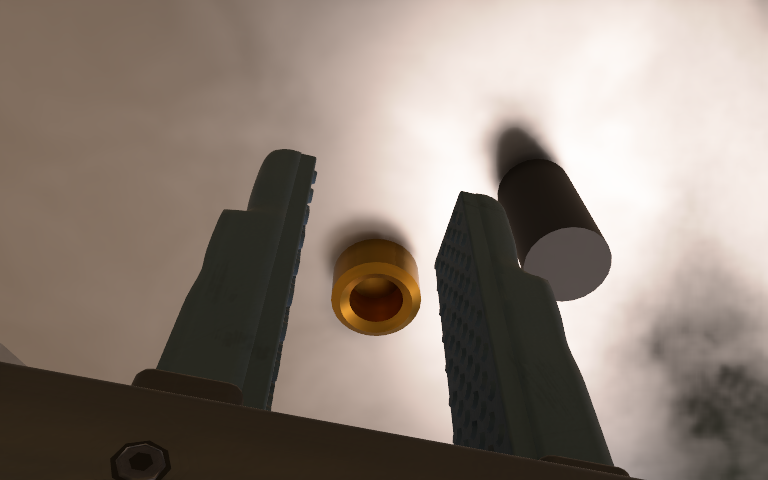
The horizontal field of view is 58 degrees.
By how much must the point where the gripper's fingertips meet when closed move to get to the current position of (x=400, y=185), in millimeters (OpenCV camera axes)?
(8, -17, 147)

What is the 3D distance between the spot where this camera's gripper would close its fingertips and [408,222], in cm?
15.7

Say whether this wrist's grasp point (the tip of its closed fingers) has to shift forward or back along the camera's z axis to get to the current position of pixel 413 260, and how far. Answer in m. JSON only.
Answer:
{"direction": "forward", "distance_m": 0.163}

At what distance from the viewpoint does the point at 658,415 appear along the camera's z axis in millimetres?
371

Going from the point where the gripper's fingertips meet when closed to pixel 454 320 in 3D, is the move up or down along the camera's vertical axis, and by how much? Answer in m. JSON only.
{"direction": "down", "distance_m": 0.021}

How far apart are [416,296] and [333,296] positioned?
37mm

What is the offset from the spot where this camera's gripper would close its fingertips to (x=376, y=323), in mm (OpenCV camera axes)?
(-2, 44, 159)

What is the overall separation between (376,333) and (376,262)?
37 mm

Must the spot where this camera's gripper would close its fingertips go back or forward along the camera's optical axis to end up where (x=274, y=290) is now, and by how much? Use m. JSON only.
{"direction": "back", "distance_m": 0.050}

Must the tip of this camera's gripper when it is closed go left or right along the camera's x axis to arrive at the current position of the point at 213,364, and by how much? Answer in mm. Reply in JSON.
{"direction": "left", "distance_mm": 20}

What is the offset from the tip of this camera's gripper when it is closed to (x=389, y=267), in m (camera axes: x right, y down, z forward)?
(0.004, 0.018, 0.144)

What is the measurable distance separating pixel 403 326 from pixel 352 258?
0.039 m

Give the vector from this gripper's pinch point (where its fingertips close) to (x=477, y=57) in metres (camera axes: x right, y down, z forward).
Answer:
(0.038, -0.066, 0.119)

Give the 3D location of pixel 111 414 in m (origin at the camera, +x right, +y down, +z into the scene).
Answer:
(-0.024, 0.015, 0.060)

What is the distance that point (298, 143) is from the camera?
289 millimetres

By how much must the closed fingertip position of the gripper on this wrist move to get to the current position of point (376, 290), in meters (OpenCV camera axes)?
(-0.002, 0.030, 0.173)

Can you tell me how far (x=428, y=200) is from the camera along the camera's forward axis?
0.304 meters

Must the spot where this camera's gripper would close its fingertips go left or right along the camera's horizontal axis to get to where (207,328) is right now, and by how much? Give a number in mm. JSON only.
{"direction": "left", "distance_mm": 22}

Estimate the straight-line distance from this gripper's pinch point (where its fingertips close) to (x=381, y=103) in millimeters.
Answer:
138

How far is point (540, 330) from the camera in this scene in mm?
111
